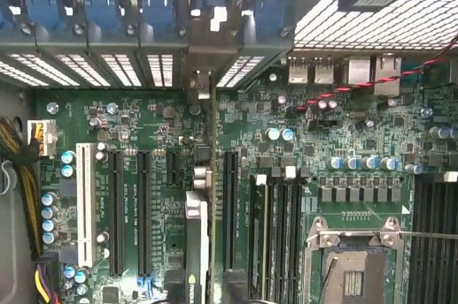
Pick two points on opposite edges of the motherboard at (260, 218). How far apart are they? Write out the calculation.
Actual span ≈ 27.8 cm
Opposite edges: (43, 241), (420, 202)
Span in pixels = sqrt((420 - 43)^2 + (241 - 202)^2) = 379 px
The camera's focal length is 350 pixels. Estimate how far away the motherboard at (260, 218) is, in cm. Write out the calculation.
Depth = focal length * actual span / span in pixels = 350 * 27.8 / 379 = 25.7 cm
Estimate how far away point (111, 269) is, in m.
0.251
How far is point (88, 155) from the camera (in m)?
0.236
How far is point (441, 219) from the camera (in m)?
0.261
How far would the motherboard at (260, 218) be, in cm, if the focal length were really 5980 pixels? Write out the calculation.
Depth = focal length * actual span / span in pixels = 5980 * 27.8 / 379 = 438.6 cm
